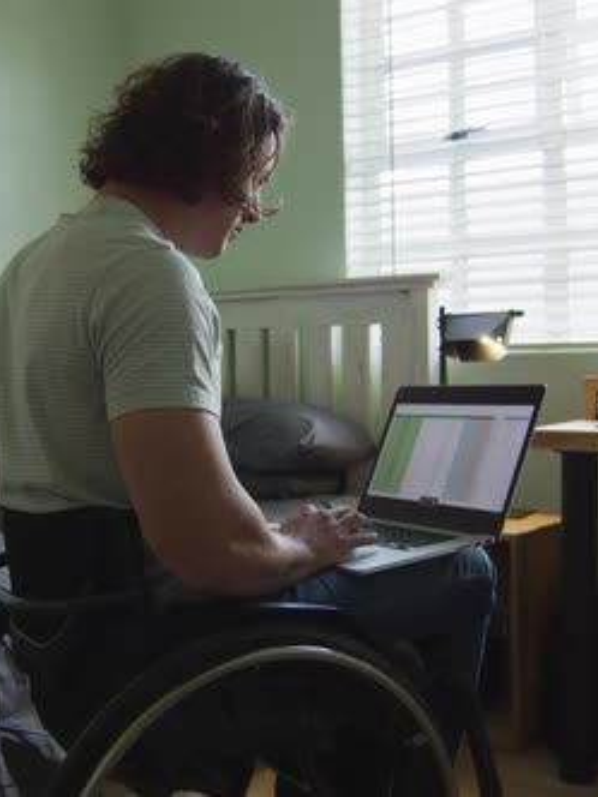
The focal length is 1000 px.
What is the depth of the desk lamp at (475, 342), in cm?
244.3
